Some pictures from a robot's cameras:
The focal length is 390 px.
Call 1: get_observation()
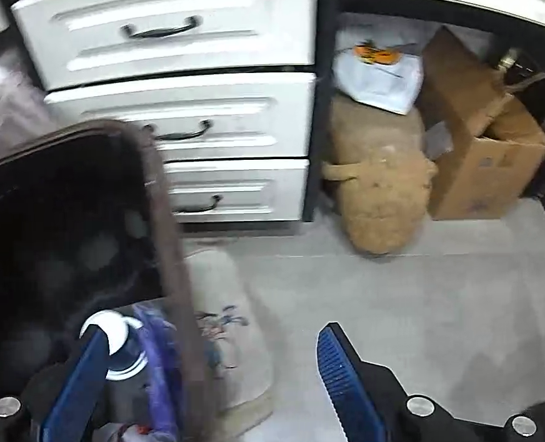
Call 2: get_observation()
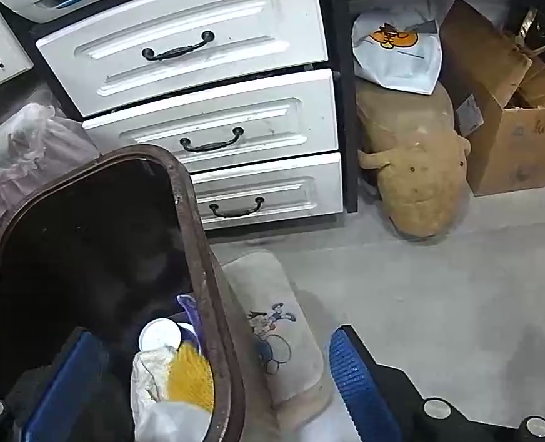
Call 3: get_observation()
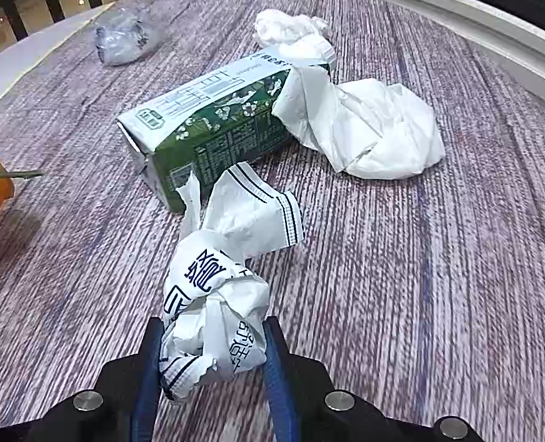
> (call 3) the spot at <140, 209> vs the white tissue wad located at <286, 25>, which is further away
The white tissue wad located at <286, 25>
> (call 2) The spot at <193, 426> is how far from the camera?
39.1 cm
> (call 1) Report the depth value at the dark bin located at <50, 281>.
39.2 cm
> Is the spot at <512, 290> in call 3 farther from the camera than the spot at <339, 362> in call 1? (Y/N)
Y
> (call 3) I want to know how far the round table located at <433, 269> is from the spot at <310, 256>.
5.9 cm
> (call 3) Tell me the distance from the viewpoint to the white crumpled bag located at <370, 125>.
19.8 cm
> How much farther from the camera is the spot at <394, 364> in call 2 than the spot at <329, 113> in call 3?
48.6 cm
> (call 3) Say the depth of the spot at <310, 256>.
17.6 cm
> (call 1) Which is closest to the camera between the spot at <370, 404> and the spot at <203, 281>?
The spot at <370, 404>
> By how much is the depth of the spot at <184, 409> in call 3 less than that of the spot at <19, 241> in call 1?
19.8 cm
